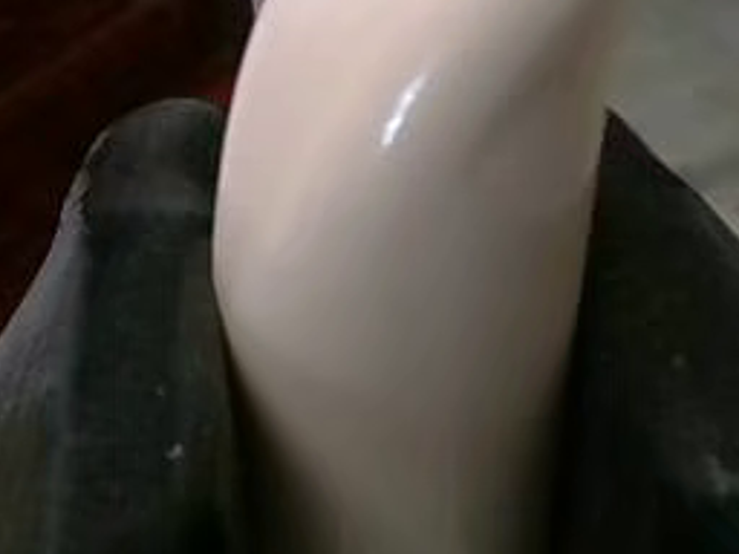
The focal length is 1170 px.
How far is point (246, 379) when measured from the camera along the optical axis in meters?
0.064

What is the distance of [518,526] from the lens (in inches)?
2.81

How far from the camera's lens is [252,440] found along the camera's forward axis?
0.216 ft

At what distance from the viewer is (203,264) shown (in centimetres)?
6.7

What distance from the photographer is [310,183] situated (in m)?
0.058

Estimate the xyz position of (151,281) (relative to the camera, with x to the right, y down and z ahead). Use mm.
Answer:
(-12, 0, 65)

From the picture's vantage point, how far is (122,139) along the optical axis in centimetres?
8.3

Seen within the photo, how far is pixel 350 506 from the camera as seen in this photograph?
0.217ft

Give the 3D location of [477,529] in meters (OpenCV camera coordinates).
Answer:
(0.006, 0.014, 0.070)

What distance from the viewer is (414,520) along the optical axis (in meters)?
0.067

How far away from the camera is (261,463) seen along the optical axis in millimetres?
66

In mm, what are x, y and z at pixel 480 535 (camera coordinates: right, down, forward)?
(6, 15, 70)
